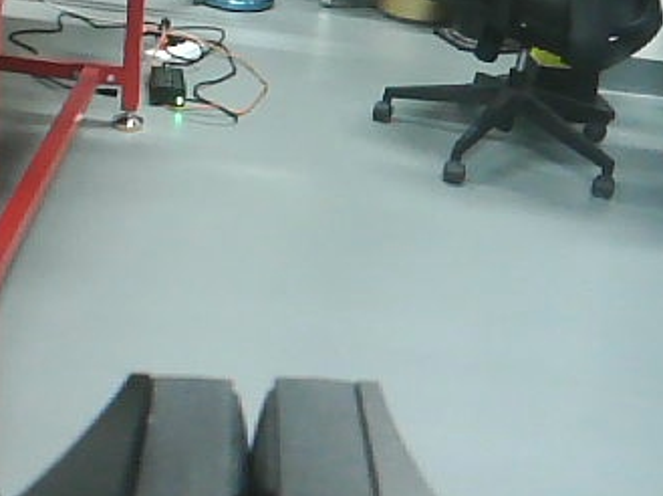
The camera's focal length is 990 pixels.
Prompt: Distance from the spot at pixel column 125, row 329 to the spot at pixel column 252, row 345?
1: 22 cm 2: 40 cm
Response: 1

Prompt: Can you tell if the spot at pixel column 125, row 329 is more than 400 cm away from the camera?
1: Yes 2: No
Response: 2

Prompt: Which is the closer of the two, the spot at pixel column 434, row 301 or the spot at pixel column 587, row 15?
1: the spot at pixel column 434, row 301 2: the spot at pixel column 587, row 15
Response: 1

Prompt: Depth-wise, which is further back, the spot at pixel column 252, row 345 or the spot at pixel column 440, row 271?
1: the spot at pixel column 440, row 271 2: the spot at pixel column 252, row 345
Response: 1

Prompt: i need the depth for the spot at pixel column 79, row 158
1: 133 cm 2: 225 cm
Response: 2

